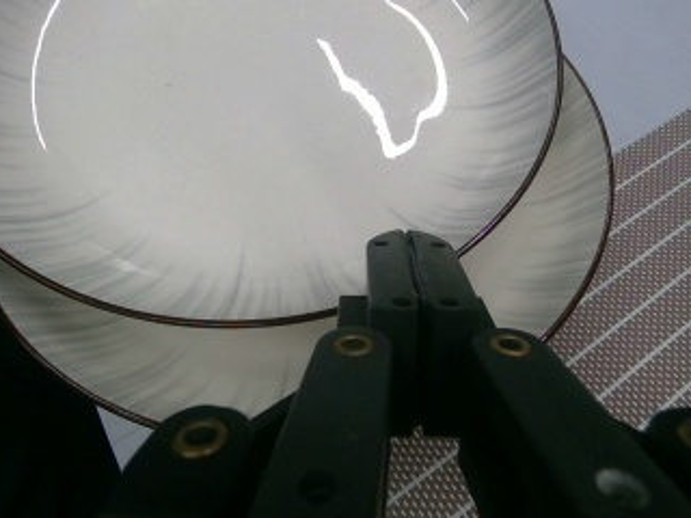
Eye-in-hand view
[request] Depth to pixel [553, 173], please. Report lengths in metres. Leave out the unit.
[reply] 0.138
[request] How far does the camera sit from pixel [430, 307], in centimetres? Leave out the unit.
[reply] 7.7
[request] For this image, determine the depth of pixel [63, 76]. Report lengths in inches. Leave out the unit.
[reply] 7.4
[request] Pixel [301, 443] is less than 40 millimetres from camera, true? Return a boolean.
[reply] false
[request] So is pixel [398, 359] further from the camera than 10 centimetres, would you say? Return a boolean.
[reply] false
